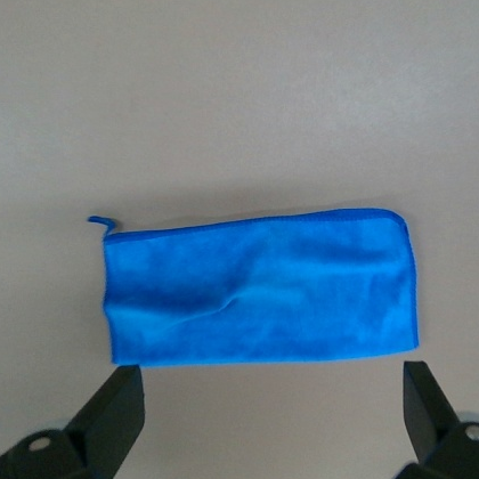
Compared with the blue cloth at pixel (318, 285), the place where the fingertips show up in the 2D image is lower.
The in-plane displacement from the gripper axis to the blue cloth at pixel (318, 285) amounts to 0.028 m to the right and 0.039 m down.
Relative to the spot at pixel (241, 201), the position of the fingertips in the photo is lower.
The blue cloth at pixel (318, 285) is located 0.250 m from the end effector's fingertips.
